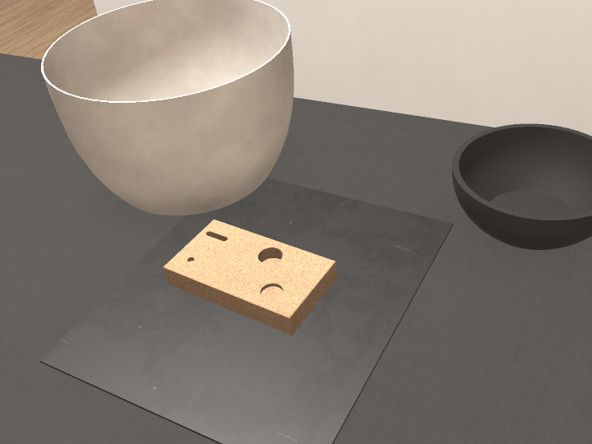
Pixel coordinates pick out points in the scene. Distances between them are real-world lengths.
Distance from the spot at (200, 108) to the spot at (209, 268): 0.119 metres
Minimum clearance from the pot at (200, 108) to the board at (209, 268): 0.023 metres
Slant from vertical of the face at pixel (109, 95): 14°
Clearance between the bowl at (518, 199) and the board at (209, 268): 0.105 metres
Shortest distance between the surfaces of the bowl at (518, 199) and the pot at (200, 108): 0.145 metres
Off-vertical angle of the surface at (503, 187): 47°
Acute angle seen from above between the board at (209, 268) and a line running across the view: 32°
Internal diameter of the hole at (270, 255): 0.019 metres
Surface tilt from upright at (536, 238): 19°
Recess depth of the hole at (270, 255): 0.011 metres
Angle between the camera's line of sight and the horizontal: 39°
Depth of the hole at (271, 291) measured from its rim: 0.003 metres
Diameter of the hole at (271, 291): 0.017 metres
